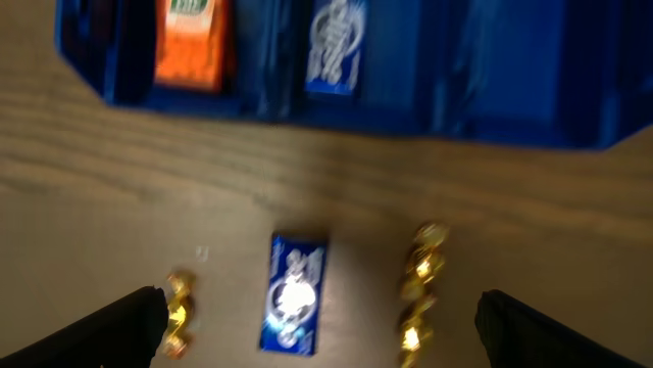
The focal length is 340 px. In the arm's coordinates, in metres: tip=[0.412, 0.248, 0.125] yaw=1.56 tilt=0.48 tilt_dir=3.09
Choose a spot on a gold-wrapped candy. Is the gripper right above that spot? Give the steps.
Gold-wrapped candy: pixel (178, 338)
Going straight down, the gripper lands at: (322, 228)
Offset right in the image ≈ -0.097 m
Offset up in the image ≈ -0.077 m
Image right, in the arm's axes = (cos(yaw), sin(yaw)) = (cos(1.56), sin(1.56)) = (0.011, 1.000)
Image up, in the arm's axes = (-sin(yaw), cos(yaw)) = (-1.000, 0.011)
Move = offset right · image right + offset up · image up = -0.097 · (0.011, 1.000) + (-0.077) · (-1.000, 0.011) = (0.076, -0.098) m
New position = tip + move = (0.412, 0.248) + (0.076, -0.098) = (0.488, 0.150) m
Length of the move = √(0.076² + (-0.098)²) = 0.124 m
Lined up (within 0.02 m)? 0.124 ≥ 0.02, so no
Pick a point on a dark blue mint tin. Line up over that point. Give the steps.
Dark blue mint tin: pixel (298, 255)
Going straight down, the gripper lands at: (322, 228)
Offset right in the image ≈ -0.015 m
Offset up in the image ≈ -0.013 m
Image right, in the arm's axes = (cos(yaw), sin(yaw)) = (cos(1.56), sin(1.56)) = (0.011, 1.000)
Image up, in the arm's axes = (-sin(yaw), cos(yaw)) = (-1.000, 0.011)
Move = offset right · image right + offset up · image up = -0.015 · (0.011, 1.000) + (-0.013) · (-1.000, 0.011) = (0.013, -0.015) m
New position = tip + move = (0.412, 0.248) + (0.013, -0.015) = (0.425, 0.233) m
Length of the move = √(0.013² + (-0.015)²) = 0.01985 m
Lined up before the move (within 0.02 m)? 0.01985 < 0.02, so yes
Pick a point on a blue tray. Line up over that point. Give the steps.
Blue tray: pixel (506, 72)
Going straight down, the gripper lands at: (322, 228)
Offset right in the image ≈ 0.124 m
Offset up in the image ≈ 0.110 m
Image right, in the arm's axes = (cos(yaw), sin(yaw)) = (cos(1.56), sin(1.56)) = (0.011, 1.000)
Image up, in the arm's axes = (-sin(yaw), cos(yaw)) = (-1.000, 0.011)
Move = offset right · image right + offset up · image up = 0.124 · (0.011, 1.000) + 0.110 · (-1.000, 0.011) = (-0.109, 0.125) m
New position = tip + move = (0.412, 0.248) + (-0.109, 0.125) = (0.303, 0.373) m
Length of the move = √((-0.109)² + 0.125²) = 0.166 m
Lined up before the move (within 0.02 m)? 0.166 ≥ 0.02, so no
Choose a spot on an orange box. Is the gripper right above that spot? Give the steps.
Orange box: pixel (196, 50)
Going straight down, the gripper lands at: (322, 228)
Offset right in the image ≈ -0.071 m
Offset up in the image ≈ 0.103 m
Image right, in the arm's axes = (cos(yaw), sin(yaw)) = (cos(1.56), sin(1.56)) = (0.011, 1.000)
Image up, in the arm's axes = (-sin(yaw), cos(yaw)) = (-1.000, 0.011)
Move = offset right · image right + offset up · image up = -0.071 · (0.011, 1.000) + 0.103 · (-1.000, 0.011) = (-0.104, -0.070) m
New position = tip + move = (0.412, 0.248) + (-0.104, -0.070) = (0.308, 0.178) m
Length of the move = √((-0.104)² + (-0.070)²) = 0.125 m
Lined up (within 0.02 m)? 0.125 ≥ 0.02, so no
